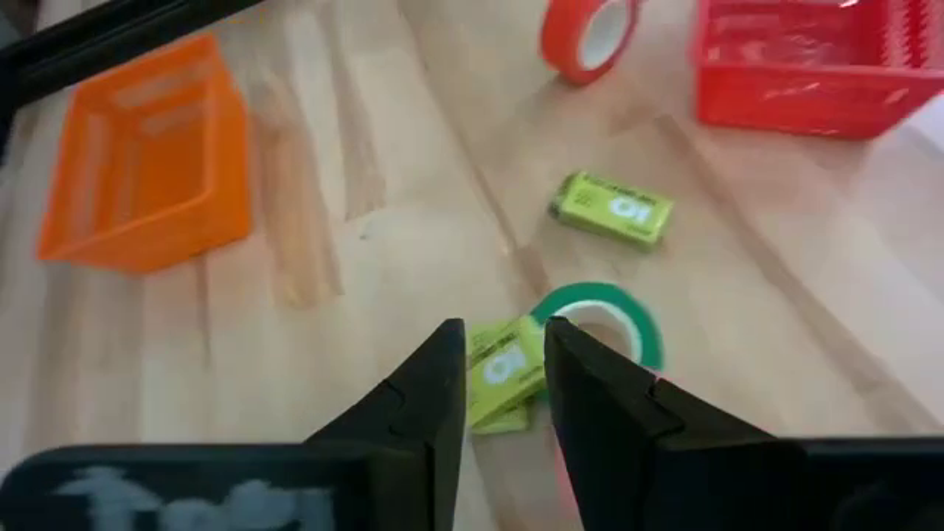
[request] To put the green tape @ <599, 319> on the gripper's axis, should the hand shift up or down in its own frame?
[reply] down
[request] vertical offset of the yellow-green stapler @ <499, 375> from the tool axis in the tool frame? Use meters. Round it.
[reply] down 0.06
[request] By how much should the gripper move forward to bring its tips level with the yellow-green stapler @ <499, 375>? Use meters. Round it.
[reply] 0.08
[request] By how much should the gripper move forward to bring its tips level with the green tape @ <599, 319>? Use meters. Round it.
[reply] 0.12
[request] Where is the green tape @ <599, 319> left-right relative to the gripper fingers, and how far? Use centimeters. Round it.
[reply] right 6
